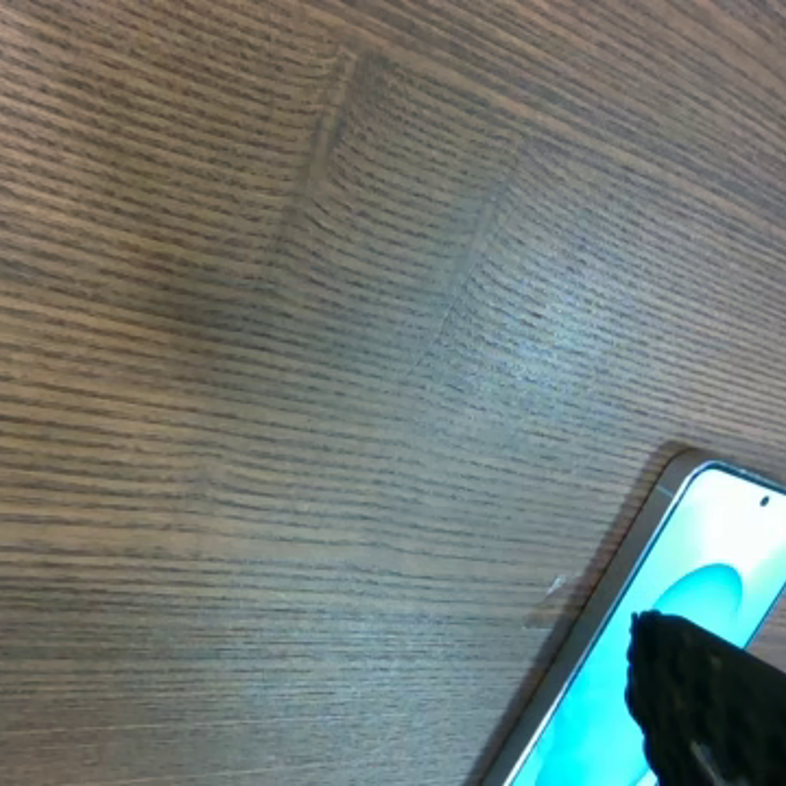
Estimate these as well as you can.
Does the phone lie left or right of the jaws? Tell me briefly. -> Should be right.
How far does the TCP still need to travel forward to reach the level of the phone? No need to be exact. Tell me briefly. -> Roughly 84 mm ahead of the tips.
